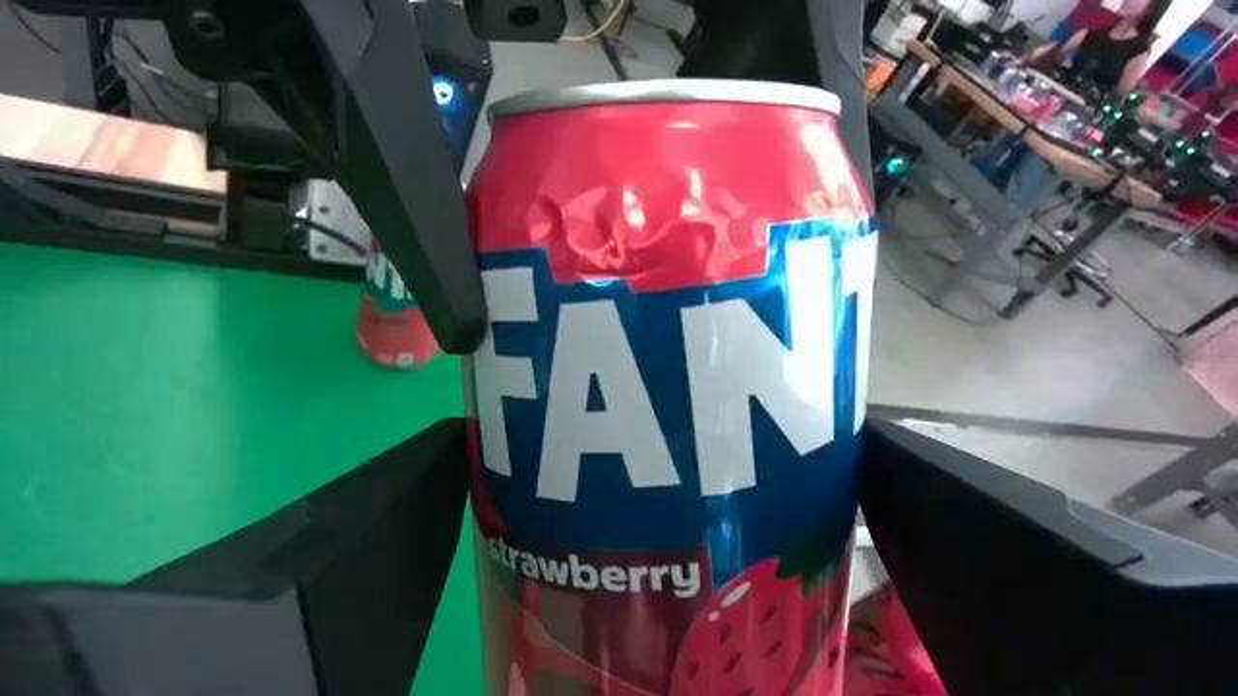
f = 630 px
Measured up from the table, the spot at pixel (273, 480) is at 0.0 cm.
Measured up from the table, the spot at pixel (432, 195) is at 33.3 cm.
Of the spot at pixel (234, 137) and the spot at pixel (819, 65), the spot at pixel (234, 137) is lower.
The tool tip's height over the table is 30.1 cm.
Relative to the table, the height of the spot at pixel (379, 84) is 34.1 cm.
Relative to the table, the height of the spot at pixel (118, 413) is 0.0 cm.
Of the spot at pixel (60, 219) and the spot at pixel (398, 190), the spot at pixel (398, 190) is higher.
